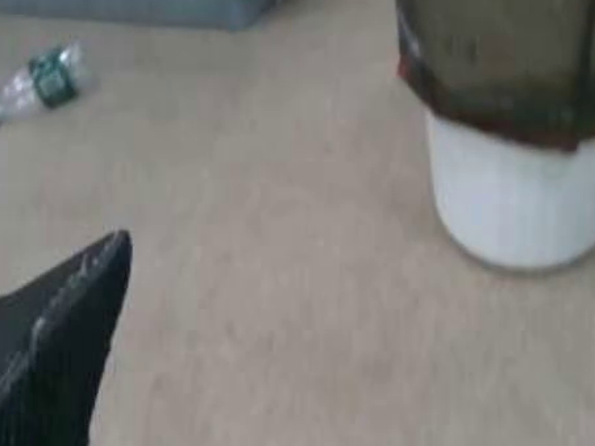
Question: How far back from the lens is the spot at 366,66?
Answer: about 95.9cm

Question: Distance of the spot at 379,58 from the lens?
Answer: about 96.9cm

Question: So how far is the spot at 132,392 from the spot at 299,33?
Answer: about 57.7cm

